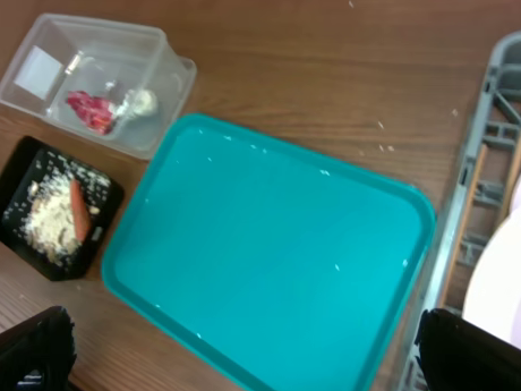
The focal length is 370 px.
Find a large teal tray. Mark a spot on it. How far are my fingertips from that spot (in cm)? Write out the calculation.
Where the fingertips would meet: pixel (245, 328), depth ≈ 9.5 cm
Large teal tray: pixel (263, 258), depth ≈ 48.8 cm
Forward = object depth − fingertip depth = 48.8 − 9.5 = 39.3 cm
Right of the fingertips ≈ 2.3 cm
Down from the fingertips ≈ 5.2 cm
Total distance = √(forward² + right² + down²) = √(39.3² + 2.3² + 5.2²) = 39.7 cm
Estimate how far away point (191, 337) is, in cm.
49.0
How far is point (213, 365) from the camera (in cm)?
46.0
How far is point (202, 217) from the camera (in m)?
0.541
